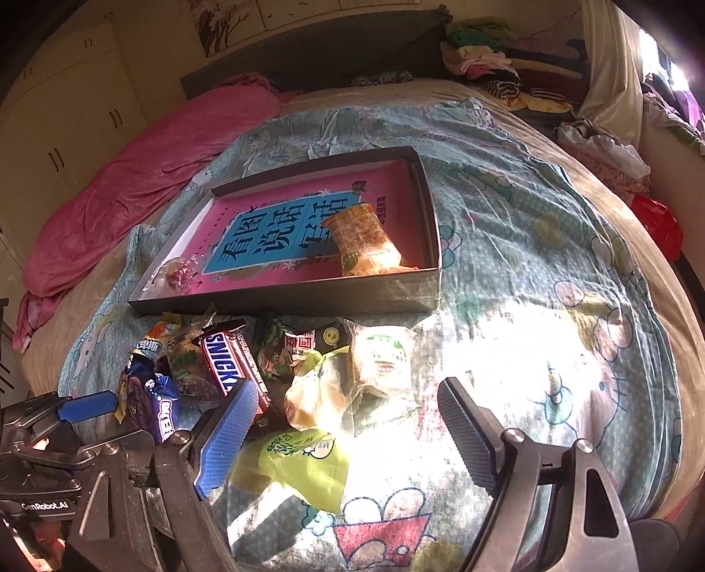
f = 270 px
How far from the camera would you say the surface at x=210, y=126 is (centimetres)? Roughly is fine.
About 63 cm

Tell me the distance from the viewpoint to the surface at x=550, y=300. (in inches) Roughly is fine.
About 6 in

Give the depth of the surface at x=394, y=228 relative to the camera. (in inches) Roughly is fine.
About 9 in

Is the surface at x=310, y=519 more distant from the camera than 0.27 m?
No

